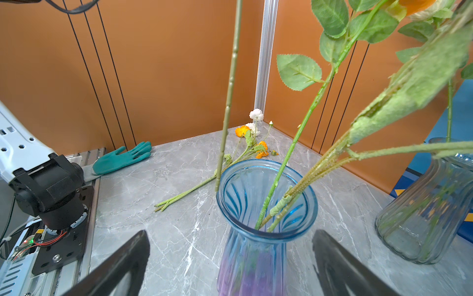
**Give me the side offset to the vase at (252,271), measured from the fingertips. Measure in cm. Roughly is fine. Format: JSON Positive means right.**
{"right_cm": 2}

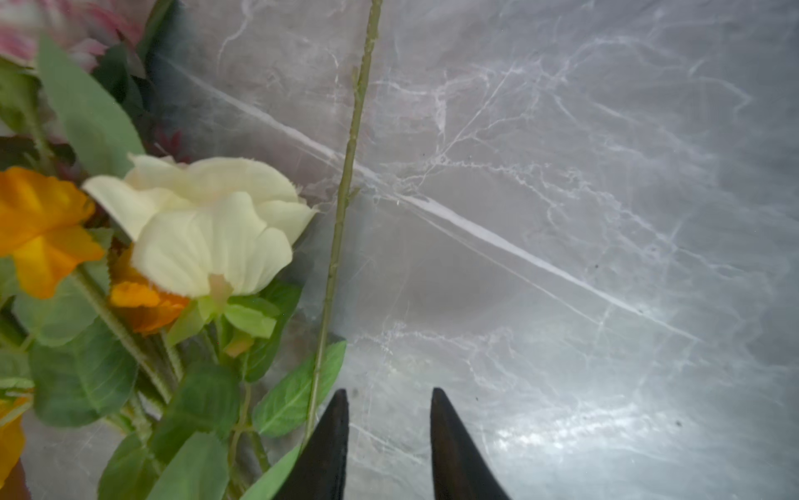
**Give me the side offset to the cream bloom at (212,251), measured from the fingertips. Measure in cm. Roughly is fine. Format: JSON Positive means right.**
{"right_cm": -7}

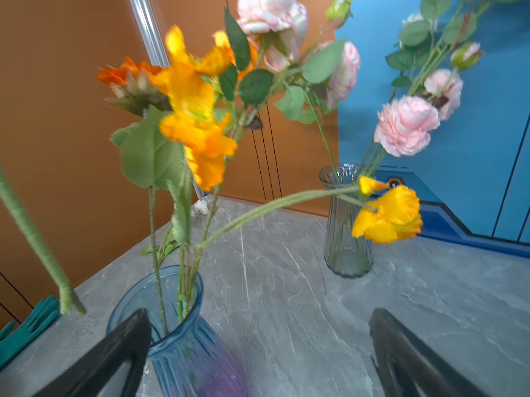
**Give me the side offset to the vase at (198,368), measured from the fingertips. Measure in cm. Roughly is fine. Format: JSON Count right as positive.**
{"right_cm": -7}

